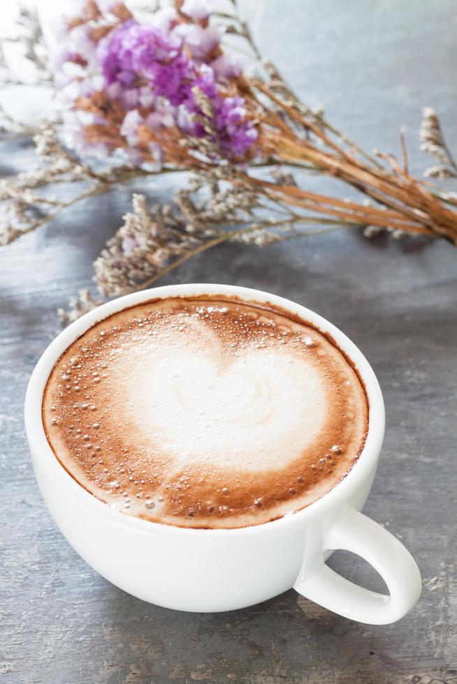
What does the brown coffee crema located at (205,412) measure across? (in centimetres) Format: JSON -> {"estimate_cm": 9.6}
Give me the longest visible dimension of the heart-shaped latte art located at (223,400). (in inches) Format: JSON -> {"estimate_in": 2.4}
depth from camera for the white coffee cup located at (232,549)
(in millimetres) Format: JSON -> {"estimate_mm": 315}
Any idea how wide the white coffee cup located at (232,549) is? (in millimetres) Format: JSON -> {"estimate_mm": 113}
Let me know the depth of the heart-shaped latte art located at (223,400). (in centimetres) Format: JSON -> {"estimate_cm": 35.4}
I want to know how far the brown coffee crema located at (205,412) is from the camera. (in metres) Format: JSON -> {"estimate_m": 0.350}
